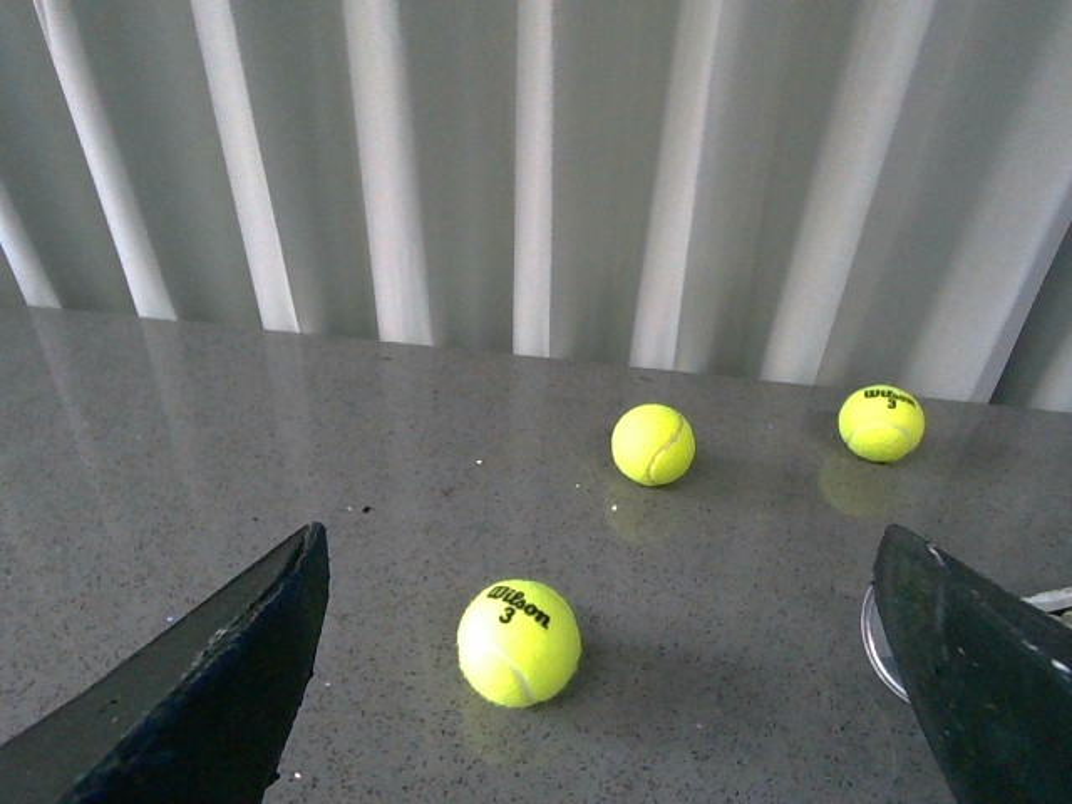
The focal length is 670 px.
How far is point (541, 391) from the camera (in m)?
0.68
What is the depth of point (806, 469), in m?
0.59
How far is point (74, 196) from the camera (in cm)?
74.3
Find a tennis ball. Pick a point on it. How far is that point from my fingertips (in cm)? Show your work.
Where the fingertips would meet: pixel (594, 553), depth ≈ 10.2 cm
Tennis ball: pixel (520, 637), depth ≈ 34.4 cm
Ahead = object depth − fingertip depth = 34.4 − 10.2 = 24.2 cm
Right of the fingertips ≈ -1.7 cm
Down from the fingertips ≈ 9.5 cm
Straight-line distance = √(ahead² + right² + down²) = √(24.2² + (-1.7)² + 9.5²) = 26.1 cm
